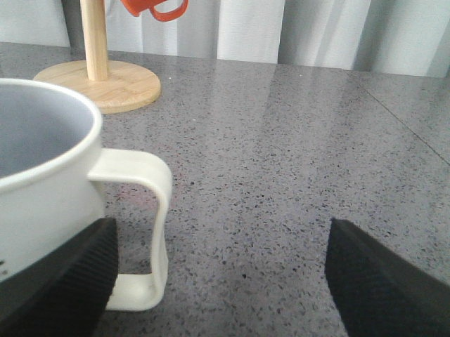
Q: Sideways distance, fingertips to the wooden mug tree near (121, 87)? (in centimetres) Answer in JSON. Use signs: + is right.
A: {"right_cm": -11.2}
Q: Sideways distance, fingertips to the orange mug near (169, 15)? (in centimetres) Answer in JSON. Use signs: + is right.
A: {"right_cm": -5.9}
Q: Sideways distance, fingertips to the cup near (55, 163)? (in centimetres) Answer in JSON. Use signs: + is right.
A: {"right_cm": -5.1}
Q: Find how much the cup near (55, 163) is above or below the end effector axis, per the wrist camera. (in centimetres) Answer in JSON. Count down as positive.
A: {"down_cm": -3.5}
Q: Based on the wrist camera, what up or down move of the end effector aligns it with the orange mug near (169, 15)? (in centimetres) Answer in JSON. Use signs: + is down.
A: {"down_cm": -8.5}
